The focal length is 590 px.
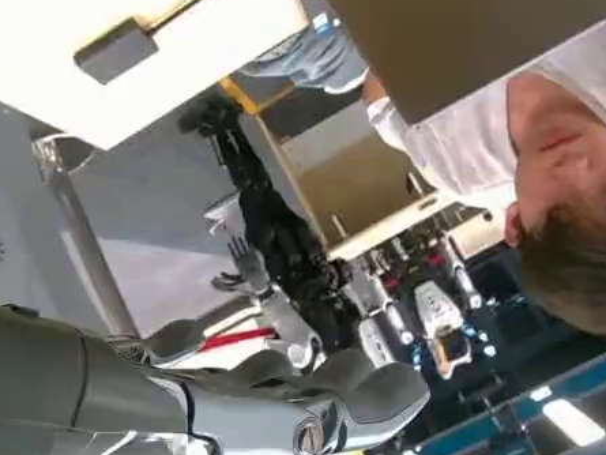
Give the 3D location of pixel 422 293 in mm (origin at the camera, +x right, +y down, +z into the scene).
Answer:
(778, 430, 3914)

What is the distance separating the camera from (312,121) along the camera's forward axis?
295.9 cm

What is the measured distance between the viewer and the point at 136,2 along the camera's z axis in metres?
0.503

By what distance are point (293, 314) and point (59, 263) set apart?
0.783 m

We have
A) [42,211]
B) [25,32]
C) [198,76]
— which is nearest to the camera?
[25,32]

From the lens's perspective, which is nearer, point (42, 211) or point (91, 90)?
point (91, 90)

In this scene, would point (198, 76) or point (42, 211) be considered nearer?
point (198, 76)

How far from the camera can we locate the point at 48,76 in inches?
20.90

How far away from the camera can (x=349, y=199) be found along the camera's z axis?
269.6 cm

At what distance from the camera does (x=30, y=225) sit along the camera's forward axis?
1.428 m

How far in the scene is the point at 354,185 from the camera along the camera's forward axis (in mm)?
2734

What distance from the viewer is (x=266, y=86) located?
8.104 feet

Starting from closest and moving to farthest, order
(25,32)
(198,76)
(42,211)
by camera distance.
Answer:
1. (25,32)
2. (198,76)
3. (42,211)

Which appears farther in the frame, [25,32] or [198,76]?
[198,76]

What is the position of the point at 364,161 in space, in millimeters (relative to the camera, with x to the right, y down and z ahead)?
(284, -312, 2789)

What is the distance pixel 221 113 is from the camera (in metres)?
2.344

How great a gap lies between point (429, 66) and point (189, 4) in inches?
10.64

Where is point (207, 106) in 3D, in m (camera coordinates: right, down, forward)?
(-0.387, -0.488, 2.357)

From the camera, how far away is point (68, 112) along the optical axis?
23.54 inches

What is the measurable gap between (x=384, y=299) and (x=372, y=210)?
1.657m

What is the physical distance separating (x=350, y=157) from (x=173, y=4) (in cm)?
231.5

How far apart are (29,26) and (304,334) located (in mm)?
1540

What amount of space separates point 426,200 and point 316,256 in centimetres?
61.9
